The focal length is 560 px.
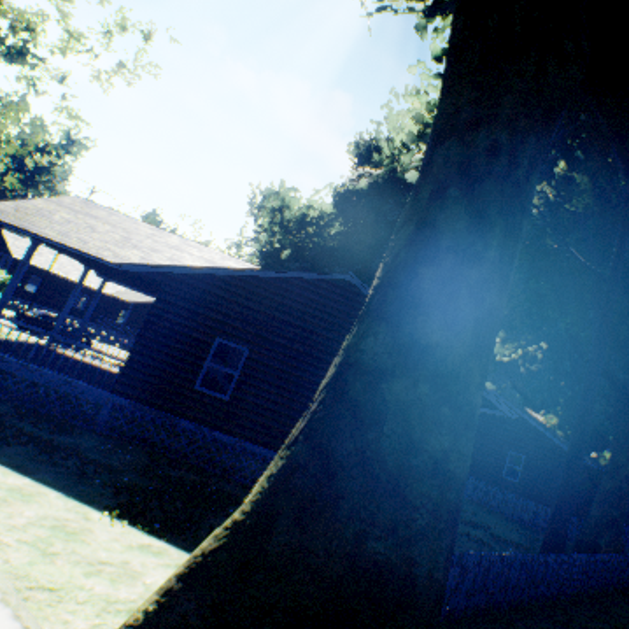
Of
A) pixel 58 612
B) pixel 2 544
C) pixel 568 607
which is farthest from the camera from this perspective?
pixel 568 607

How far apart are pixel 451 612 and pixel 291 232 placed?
23912 mm

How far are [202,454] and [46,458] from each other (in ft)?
22.2

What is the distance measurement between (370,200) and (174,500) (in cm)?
2102

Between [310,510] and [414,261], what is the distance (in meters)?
3.55

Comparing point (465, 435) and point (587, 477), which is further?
point (587, 477)

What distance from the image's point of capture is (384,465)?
749cm

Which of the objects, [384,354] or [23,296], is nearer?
[384,354]

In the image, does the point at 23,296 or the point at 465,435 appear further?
the point at 23,296

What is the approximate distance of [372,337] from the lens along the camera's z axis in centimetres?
783

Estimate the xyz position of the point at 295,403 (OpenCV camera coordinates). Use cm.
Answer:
(-44, 258, 1735)

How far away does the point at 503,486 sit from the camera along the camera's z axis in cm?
3338

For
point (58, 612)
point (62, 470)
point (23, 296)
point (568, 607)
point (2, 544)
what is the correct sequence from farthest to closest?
point (23, 296) > point (568, 607) > point (62, 470) > point (2, 544) > point (58, 612)

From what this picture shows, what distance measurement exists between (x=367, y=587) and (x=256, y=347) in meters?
10.7

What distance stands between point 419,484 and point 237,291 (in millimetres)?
11119

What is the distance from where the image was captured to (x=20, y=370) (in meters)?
17.3

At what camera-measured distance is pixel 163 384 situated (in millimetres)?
17276

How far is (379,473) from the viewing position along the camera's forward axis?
7.47 metres

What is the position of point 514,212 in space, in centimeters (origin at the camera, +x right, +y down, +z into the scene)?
(314, -159, 829)

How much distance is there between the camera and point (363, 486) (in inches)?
292

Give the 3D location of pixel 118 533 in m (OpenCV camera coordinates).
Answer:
(-3.07, 3.48, 10.11)

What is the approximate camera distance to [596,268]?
1942 centimetres

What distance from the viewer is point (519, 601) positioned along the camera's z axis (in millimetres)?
13652
